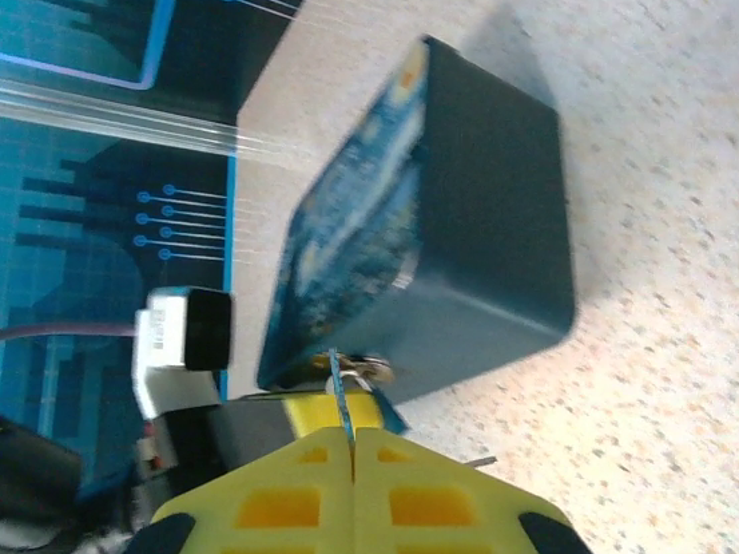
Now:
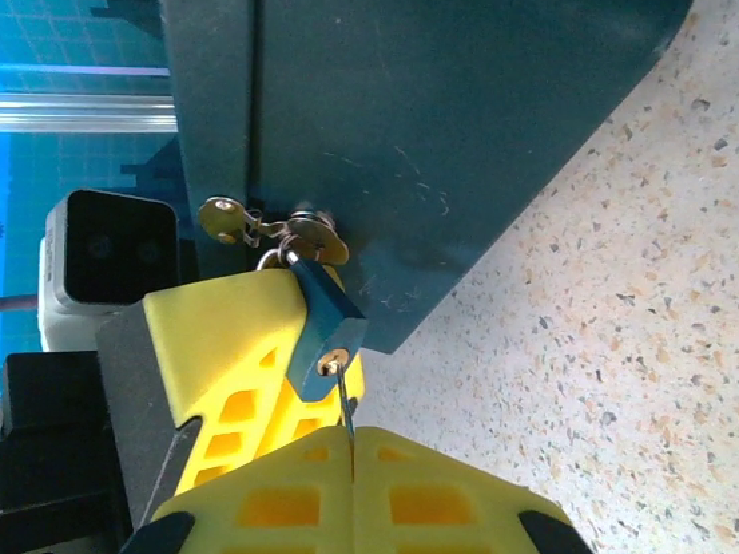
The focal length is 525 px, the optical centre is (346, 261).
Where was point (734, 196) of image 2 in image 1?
[553, 351]
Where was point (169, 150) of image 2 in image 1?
[111, 153]
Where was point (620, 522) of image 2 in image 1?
hidden
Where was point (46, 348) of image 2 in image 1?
[140, 372]
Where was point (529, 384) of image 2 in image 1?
[438, 420]
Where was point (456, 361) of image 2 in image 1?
hidden
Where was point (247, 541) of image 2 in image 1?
on the gripper
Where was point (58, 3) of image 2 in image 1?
[39, 9]
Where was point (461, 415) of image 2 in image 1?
hidden
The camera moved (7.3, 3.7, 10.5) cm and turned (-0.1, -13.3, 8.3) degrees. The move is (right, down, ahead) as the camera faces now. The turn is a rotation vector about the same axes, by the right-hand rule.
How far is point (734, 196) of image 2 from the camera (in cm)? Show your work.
Same point in image 1: (553, 351)
Lens distortion: small
With the camera's turn undone = (553, 351) rotated by (0.1, 13.3, -8.3) degrees = (724, 318)
Shift in y = 318 − 196 = 122 px
Pixels from centre = 318 − 261 = 57 px
Depth = (focal length × move down − pixels from centre × move ahead) / shift = (525 × 3.7 − 57 × 10.5) / 122 = (1942.5 − 598.5) / 122 = 1344 / 122 = 11.0 cm
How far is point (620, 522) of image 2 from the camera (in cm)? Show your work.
Same point in image 1: hidden, so can't triangulate
Estimated depth ≈ 14.5 cm
